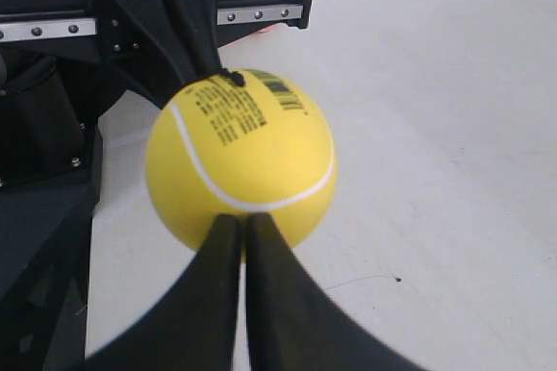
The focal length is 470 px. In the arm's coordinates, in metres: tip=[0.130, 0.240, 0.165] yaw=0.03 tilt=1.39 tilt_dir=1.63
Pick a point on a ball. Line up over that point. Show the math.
Ball: at (237, 150)
Spot straight below the gripper: (245, 245)
Error right in the picture: about 0.001 m
Error up in the picture: about 0.009 m
Picture right, in the arm's axes = (cos(yaw), sin(yaw)) = (cos(0.03), sin(0.03)) = (1.000, 0.030)
Picture up, in the arm's axes = (-sin(yaw), cos(yaw)) = (-0.030, 1.000)
Move = error right * picture right + error up * picture up = 0.001 * (1.000, 0.030) + 0.009 * (-0.030, 1.000) = (0.001, 0.009) m
Goal = tip + move = (0.130, 0.240) + (0.001, 0.009) = (0.131, 0.249) m
Length of the move = sqrt(0.001^2 + 0.009^2) = 0.009 m
Lined up to begin with (within 0.02 m)? 0.009 < 0.02, so yes
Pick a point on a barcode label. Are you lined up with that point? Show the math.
Barcode label: at (289, 99)
Spot straight below the gripper: (245, 245)
Error right in the picture: about 0.016 m
Error up in the picture: about 0.029 m
Picture right, in the arm's axes = (cos(yaw), sin(yaw)) = (cos(0.03), sin(0.03)) = (1.000, 0.030)
Picture up, in the arm's axes = (-sin(yaw), cos(yaw)) = (-0.030, 1.000)
Move = error right * picture right + error up * picture up = 0.016 * (1.000, 0.030) + 0.029 * (-0.030, 1.000) = (0.015, 0.029) m
Goal = tip + move = (0.130, 0.240) + (0.015, 0.029) = (0.145, 0.269) m
Length of the move = sqrt(0.015^2 + 0.029^2) = 0.033 m
Lined up (within 0.02 m)? 0.033 >= 0.02, so no
